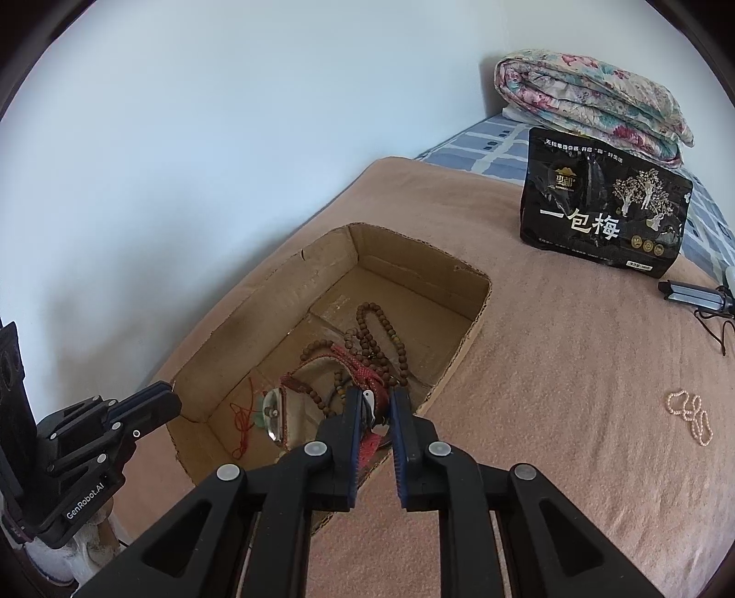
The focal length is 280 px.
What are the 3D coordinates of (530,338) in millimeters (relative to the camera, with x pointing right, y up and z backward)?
(150, -18, -234)

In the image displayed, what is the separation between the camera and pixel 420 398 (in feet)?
0.712

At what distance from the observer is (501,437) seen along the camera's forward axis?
188 mm

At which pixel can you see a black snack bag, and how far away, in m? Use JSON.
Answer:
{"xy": [602, 216], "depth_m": 0.230}

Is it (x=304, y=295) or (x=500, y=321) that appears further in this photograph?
(x=304, y=295)

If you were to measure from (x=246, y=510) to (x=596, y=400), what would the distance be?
26.2 centimetres

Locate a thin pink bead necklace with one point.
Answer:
[689,411]

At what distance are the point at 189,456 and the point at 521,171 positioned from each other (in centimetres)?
65.8

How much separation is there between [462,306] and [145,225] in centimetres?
36.2

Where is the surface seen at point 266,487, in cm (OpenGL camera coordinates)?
(-2.9, -4.7, -6.5)

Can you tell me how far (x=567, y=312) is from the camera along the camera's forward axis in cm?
24.0

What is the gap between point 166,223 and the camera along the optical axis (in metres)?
0.263

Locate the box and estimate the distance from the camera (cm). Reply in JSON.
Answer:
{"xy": [413, 248], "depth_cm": 24.8}

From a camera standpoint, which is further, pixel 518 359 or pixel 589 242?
pixel 589 242

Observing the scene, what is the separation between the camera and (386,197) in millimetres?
423

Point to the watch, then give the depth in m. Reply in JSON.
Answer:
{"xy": [275, 414], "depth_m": 0.225}

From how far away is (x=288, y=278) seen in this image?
26.7 cm

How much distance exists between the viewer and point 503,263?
0.297 m

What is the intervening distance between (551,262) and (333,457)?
0.328 meters

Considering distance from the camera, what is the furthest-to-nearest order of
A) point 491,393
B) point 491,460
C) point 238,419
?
point 238,419 → point 491,393 → point 491,460

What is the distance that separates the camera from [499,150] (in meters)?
0.545

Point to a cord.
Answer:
(722, 337)
